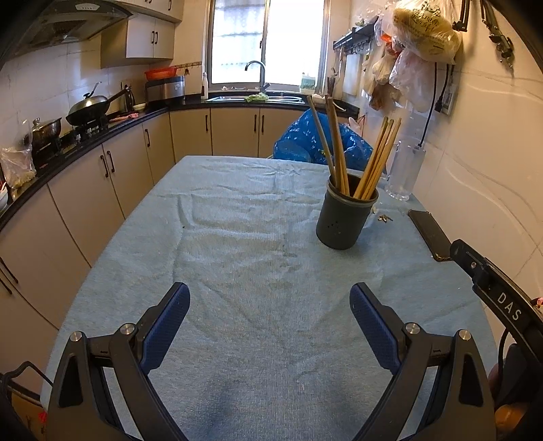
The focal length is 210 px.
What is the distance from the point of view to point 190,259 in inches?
11.40

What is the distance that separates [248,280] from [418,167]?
1.634 ft

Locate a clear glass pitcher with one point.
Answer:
(406,170)

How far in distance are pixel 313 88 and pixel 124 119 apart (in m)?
1.629

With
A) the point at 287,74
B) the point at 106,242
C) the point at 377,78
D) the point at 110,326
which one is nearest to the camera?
the point at 110,326

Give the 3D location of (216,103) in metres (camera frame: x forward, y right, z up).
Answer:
(1.292, -0.392, 0.888)

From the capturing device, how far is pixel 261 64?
4.654ft

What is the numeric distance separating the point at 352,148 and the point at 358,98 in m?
0.963

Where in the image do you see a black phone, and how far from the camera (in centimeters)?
(429, 234), 36.4 centimeters

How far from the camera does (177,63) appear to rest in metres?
1.439

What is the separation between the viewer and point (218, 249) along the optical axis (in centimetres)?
31.1

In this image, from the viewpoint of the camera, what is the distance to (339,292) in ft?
0.868

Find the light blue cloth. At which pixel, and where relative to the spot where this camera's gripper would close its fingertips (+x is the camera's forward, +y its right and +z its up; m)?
(238, 254), offset (0.175, -0.048, -0.008)

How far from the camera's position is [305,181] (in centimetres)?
49.8

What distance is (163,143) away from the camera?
4.464 ft

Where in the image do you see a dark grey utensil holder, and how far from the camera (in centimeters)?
(341,221), 29.6 centimeters

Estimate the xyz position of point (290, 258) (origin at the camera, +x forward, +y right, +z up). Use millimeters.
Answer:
(307, 30, -48)

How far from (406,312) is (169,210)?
1.461 ft

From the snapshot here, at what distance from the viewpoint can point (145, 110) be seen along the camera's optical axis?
4.049 feet

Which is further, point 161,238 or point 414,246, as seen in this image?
point 414,246

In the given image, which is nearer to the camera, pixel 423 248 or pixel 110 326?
pixel 110 326
